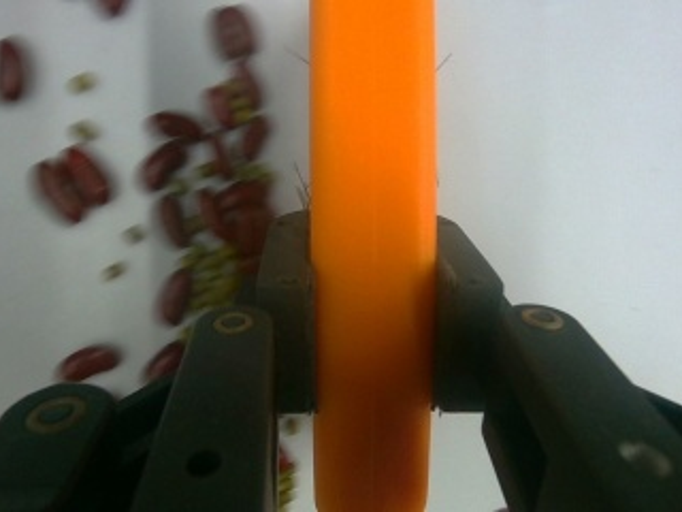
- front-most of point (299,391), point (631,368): point (299,391)
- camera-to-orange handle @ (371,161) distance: 2.5 in
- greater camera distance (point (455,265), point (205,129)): point (205,129)
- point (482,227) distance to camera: 7.4 in
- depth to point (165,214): 5.2 in
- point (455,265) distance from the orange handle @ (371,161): 0.7 in
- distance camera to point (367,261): 2.6 in
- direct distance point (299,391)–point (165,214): 3.4 in
